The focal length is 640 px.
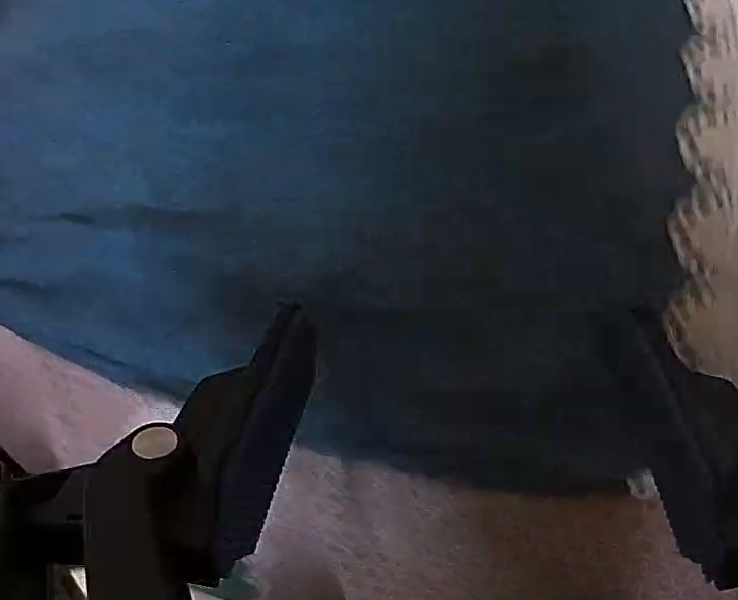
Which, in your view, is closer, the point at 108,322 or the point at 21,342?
the point at 108,322

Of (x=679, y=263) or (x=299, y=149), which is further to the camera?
(x=299, y=149)

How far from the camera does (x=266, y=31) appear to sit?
179 mm

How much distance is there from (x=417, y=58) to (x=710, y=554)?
5.31 inches

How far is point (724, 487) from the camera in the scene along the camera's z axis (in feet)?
0.224

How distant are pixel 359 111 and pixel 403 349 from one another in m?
0.062

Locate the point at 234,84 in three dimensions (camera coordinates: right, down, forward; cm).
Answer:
(-4.1, -6.1, 17.3)

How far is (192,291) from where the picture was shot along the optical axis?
0.159m

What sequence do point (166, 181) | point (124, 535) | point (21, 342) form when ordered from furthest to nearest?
point (21, 342) > point (166, 181) > point (124, 535)

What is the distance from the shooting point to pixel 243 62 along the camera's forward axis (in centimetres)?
17.6

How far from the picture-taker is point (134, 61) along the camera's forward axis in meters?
0.194

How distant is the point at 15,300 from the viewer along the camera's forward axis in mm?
185

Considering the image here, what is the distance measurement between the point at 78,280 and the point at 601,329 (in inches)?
5.61

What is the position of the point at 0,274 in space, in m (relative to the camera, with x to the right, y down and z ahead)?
(-0.127, -0.002, 0.191)

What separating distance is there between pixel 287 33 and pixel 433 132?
0.063 meters

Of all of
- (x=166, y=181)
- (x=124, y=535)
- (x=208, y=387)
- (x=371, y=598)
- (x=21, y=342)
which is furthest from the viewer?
(x=21, y=342)

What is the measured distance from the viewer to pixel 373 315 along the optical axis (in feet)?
0.457

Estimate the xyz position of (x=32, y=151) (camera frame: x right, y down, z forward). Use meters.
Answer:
(-0.123, -0.046, 0.200)

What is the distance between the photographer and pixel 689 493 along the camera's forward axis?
0.075 metres

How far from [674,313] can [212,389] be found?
8.6cm

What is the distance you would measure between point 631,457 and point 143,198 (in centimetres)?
14.1

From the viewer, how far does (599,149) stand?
130 mm

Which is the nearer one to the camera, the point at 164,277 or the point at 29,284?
the point at 164,277
